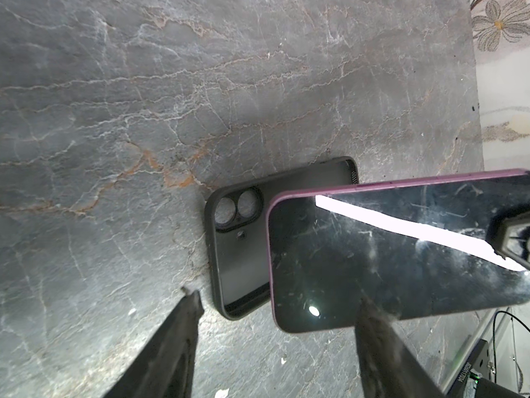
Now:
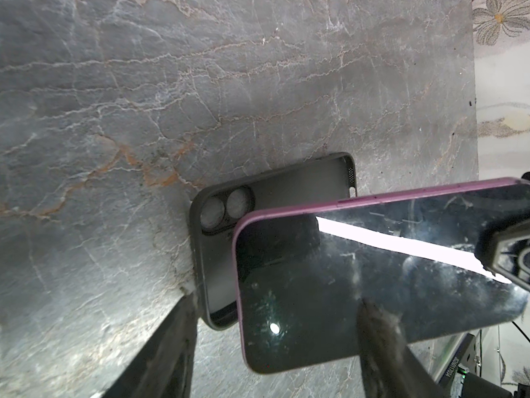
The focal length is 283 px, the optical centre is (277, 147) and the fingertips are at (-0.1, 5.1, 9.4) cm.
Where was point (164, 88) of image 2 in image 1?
[181, 100]
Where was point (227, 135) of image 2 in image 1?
[237, 141]
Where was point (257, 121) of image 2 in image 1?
[264, 128]
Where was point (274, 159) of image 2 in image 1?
[280, 163]
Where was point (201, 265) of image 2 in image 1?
[216, 259]
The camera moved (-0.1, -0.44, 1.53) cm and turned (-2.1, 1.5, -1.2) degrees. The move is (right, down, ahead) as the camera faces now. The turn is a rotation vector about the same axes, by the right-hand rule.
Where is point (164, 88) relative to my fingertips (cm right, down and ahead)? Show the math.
Match in image 1: (181, 100)
Lens distortion: small
Without the rotation = (181, 100) rotated by (2.1, -1.5, 1.2) degrees = (173, 87)
Disparity in x = 173 − 164 = 9 px, too small to triangulate
Depth ≈ 14.3 cm
Right of the camera ≈ -5.7 cm
Down from the camera ≈ -2.8 cm
From the fingertips = (right, down, depth) − fingertips = (-5.7, -2.8, 14.3) − (-0.1, 5.1, 9.4) = (-5.6, -7.9, 4.9) cm
If I closed now, would that point be between the fingertips? no
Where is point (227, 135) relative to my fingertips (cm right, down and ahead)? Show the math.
Match in image 1: (237, 141)
Lens distortion: small
Without the rotation = (237, 141) rotated by (2.1, -1.5, 1.2) degrees = (230, 130)
Disparity in y = 130 − 135 = -5 px, too small to triangulate
Depth ≈ 16.8 cm
Right of the camera = (x − centre x) × depth ÷ focal length = (227 − 277) × 16.8 ÷ 283 = -3.0 cm
Down from the camera = (y − centre y) × depth ÷ focal length = (135 − 147) × 16.8 ÷ 283 = -0.7 cm
From the fingertips = (right, down, depth) − fingertips = (-3.0, -0.7, 16.8) − (-0.1, 5.1, 9.4) = (-2.9, -5.8, 7.4) cm
If I closed now, would that point be between the fingertips? no
